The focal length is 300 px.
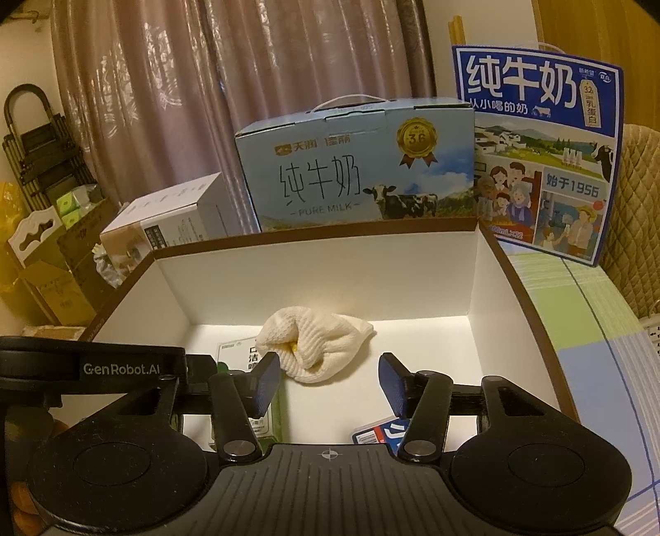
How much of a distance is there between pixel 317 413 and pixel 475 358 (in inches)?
6.22

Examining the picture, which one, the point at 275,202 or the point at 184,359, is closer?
the point at 184,359

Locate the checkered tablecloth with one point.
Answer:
(598,342)

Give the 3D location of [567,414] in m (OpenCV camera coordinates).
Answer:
(0.111, 0.061, 0.103)

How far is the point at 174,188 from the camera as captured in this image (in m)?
0.439

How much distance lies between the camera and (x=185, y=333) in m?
0.358

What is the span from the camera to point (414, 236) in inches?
10.23

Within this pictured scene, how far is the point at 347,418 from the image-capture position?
0.808 ft

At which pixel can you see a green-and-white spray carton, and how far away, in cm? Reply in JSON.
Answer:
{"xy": [243, 355], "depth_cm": 28.1}

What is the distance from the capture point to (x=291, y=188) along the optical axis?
13.65 inches

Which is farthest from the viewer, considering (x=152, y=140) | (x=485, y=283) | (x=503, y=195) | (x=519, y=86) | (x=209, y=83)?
(x=152, y=140)

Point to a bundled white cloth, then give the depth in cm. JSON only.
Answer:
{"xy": [318, 346], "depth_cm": 25.9}

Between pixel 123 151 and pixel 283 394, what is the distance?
1.592m

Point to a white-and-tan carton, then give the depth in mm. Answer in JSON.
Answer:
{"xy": [165, 219], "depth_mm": 359}

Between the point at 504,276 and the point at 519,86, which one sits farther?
the point at 519,86

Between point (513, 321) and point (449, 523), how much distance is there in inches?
7.04

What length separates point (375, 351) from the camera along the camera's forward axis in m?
0.298

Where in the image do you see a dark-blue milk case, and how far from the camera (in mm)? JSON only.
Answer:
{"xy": [540, 165], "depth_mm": 306}

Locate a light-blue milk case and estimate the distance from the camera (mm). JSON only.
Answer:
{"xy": [355, 169], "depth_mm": 332}

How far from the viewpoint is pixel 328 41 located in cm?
93.2

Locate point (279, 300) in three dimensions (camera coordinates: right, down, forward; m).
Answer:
(-0.054, 0.016, 0.323)

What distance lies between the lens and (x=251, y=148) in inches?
12.45

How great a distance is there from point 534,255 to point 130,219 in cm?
58.4
